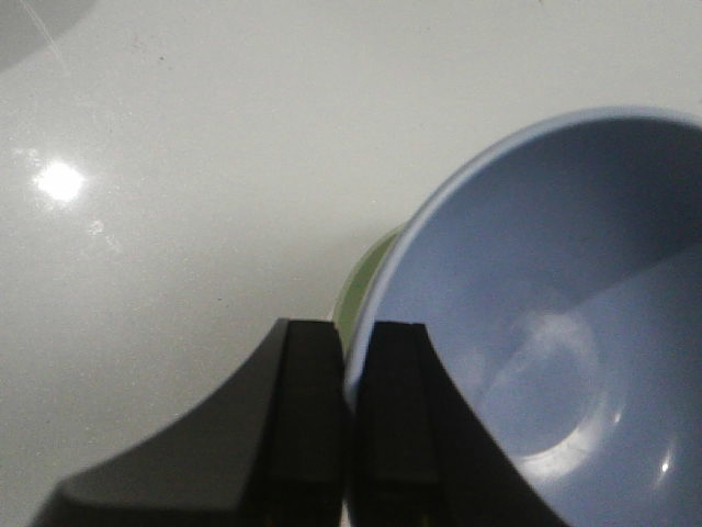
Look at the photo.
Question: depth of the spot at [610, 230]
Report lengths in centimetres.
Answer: 15.6 cm.

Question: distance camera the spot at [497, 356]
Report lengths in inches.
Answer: 6.4 in.

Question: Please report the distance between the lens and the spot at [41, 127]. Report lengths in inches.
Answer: 12.0 in.

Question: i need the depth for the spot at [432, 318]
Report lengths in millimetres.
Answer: 154 mm.

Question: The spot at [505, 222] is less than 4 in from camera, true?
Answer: No.

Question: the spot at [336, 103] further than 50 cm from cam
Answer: No.

